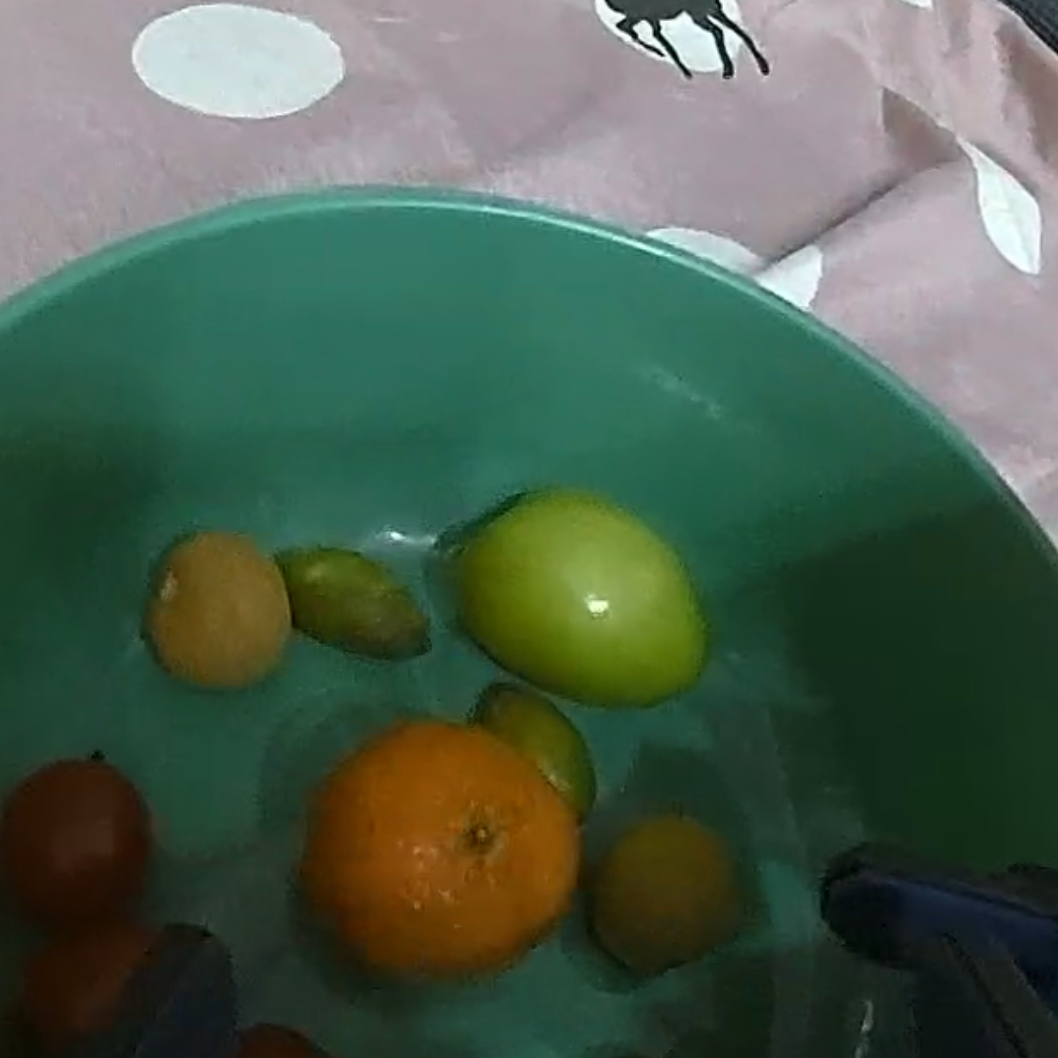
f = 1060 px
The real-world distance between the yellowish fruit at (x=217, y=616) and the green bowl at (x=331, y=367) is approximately 1.9 in.
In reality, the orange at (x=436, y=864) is 1.6 in wide.
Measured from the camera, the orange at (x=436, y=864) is 6.1 in away.
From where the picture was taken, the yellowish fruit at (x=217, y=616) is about 7.2 in away.
